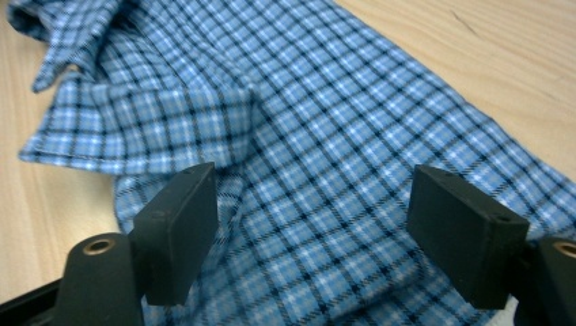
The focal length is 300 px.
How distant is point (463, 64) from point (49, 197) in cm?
21.8

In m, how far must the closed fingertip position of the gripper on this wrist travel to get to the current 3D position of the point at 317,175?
0.007

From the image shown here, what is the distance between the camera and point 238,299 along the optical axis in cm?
9.5

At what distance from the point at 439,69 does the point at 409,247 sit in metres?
0.113

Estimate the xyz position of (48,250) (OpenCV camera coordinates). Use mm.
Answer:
(-95, 35, 116)

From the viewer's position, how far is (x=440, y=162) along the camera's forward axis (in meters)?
0.109

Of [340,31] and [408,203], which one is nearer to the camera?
[408,203]

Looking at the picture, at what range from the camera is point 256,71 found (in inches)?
5.72

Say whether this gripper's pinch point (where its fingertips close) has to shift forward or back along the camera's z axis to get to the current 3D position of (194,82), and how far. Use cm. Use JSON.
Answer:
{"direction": "forward", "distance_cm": 2.9}

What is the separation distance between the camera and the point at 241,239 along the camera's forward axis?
0.351 feet

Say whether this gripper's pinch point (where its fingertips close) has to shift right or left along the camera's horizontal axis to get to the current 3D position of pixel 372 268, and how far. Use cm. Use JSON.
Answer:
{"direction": "right", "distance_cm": 1.8}

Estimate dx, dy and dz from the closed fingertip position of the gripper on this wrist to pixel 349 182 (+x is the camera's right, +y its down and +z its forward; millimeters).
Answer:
(15, -1, 1)

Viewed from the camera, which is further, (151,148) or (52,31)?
(52,31)

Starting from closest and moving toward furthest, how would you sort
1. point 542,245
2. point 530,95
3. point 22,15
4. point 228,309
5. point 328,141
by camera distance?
point 542,245 → point 228,309 → point 328,141 → point 530,95 → point 22,15

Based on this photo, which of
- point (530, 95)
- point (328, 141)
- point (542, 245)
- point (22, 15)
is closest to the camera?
point (542, 245)

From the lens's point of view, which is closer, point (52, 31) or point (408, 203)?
point (408, 203)

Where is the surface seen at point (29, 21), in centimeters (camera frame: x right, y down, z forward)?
(-16.1, -8.9, 18.4)

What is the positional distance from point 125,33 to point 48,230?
0.111m

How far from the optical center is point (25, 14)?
181mm

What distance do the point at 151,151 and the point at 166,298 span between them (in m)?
0.062

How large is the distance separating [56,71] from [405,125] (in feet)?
0.511

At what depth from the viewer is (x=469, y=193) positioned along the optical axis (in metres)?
0.073

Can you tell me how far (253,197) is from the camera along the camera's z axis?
0.116 metres

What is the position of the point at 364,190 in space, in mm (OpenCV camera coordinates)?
(29, 10, 111)

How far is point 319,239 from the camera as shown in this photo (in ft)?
0.335

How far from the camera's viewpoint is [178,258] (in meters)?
0.067

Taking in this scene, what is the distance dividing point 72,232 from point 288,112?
103 mm
